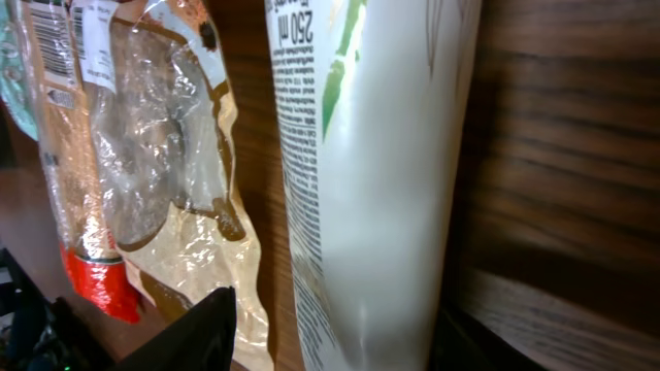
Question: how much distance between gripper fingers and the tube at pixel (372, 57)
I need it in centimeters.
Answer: about 6.9 centimeters

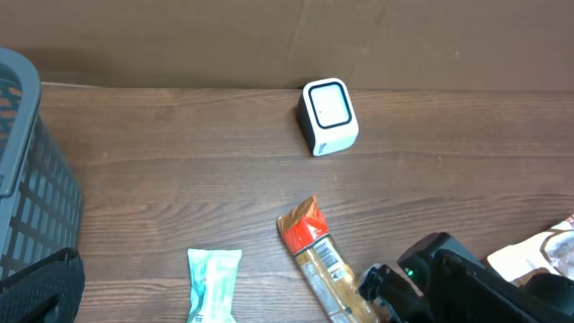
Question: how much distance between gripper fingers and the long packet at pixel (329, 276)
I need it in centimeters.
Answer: about 44.9 centimeters

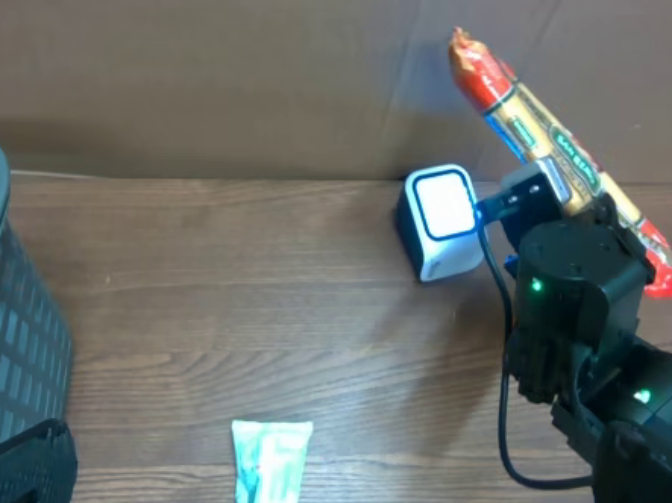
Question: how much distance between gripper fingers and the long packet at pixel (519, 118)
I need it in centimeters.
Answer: about 41.6 centimeters

